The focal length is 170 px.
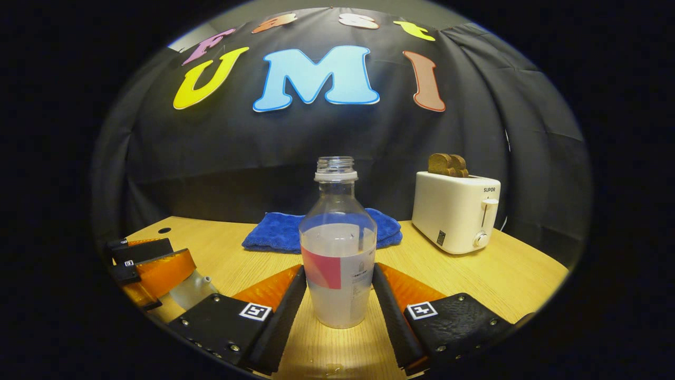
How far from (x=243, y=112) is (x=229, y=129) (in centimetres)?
6.8

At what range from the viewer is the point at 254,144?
39.3cm

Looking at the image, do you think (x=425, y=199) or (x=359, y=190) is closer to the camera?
(x=425, y=199)

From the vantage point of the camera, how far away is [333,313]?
0.377 feet

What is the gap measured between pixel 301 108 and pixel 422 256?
19.27 inches

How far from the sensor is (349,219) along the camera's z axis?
4.27 inches

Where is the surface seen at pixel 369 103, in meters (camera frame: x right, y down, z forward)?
(0.089, -0.294, 0.403)

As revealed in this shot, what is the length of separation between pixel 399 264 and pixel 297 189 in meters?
0.323

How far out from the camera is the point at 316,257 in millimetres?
105

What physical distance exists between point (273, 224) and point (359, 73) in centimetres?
55.0

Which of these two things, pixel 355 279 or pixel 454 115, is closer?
pixel 355 279

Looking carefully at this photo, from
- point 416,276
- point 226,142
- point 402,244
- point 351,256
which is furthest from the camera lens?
point 226,142

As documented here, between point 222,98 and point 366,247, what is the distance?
590 mm

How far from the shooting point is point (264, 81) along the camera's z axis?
35.3 centimetres

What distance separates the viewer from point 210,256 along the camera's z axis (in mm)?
252

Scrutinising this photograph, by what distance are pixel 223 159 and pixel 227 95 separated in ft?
0.799

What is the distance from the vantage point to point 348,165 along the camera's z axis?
0.367 feet

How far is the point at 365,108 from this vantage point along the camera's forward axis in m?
0.405

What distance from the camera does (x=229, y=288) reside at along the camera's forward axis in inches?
6.95

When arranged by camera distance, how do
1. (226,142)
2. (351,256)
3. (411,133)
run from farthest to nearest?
(411,133), (226,142), (351,256)

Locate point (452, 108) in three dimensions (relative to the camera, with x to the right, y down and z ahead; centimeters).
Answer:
(42.5, -36.3, 43.6)

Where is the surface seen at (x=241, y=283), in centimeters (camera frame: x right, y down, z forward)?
(-15.3, 16.0, 19.6)
